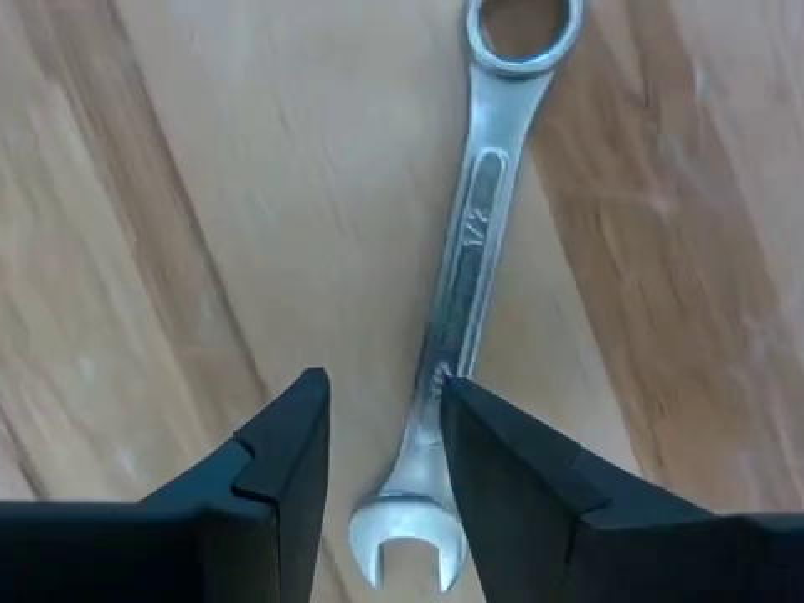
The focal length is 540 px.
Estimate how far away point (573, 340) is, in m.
0.11
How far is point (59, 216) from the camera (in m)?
0.12
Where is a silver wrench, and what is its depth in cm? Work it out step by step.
Position in the image: (466, 268)
Edges: (408, 537), (512, 58)
Apparent size = sqrt((512 - 408)**2 + (537 - 58)**2) = 490 px
True size ~ 10.1 cm
Distance = focal length * true size / apparent size = 540 * 10.1 / 490 = 11.1 cm
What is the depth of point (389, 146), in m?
0.11
